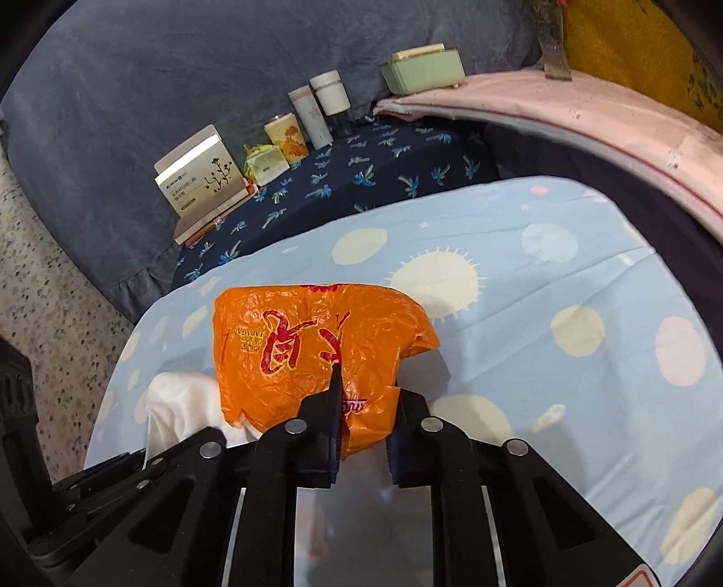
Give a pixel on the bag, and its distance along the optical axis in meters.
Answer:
(316, 342), 0.132 meters

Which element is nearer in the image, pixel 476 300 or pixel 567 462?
pixel 567 462

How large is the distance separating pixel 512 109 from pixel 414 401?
43.3cm

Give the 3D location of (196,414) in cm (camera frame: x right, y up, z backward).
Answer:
(-9.9, -6.6, -13.5)

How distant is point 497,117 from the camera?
0.331 m

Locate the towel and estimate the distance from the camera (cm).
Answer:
(180, 402), 13.4 cm

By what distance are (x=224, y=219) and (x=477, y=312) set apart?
58.0cm

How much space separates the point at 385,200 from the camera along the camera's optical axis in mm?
485

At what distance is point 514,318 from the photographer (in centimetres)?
14.5

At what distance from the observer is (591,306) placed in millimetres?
126

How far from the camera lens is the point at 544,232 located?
17.7cm

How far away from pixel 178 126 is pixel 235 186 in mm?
274

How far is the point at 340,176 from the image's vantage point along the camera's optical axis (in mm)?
470

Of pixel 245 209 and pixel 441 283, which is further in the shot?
pixel 245 209

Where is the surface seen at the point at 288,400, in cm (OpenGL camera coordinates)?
(-3.5, -4.6, -12.2)

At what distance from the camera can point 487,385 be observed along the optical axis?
0.127 m

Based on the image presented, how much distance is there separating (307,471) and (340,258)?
0.627 ft

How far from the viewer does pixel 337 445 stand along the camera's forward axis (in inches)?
2.98

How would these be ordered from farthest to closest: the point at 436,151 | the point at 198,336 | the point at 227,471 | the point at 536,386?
the point at 436,151, the point at 198,336, the point at 536,386, the point at 227,471
